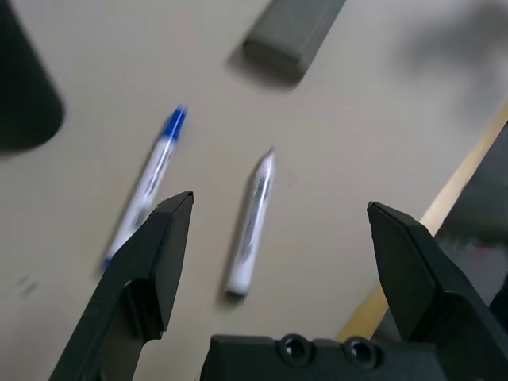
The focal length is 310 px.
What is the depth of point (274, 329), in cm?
21.8
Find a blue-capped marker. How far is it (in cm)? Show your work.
Position in the image: (140, 205)
Endpoints: (137, 185), (155, 193)
Apparent size = √((155 − 137)² + (193 − 185)²) = 20 px
True size ≈ 1.4 cm
Distance from the camera = focal length × true size ÷ apparent size = 310 × 1.4 ÷ 20 = 21.7 cm
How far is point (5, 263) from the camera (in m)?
0.201
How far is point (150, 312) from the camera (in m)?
0.086
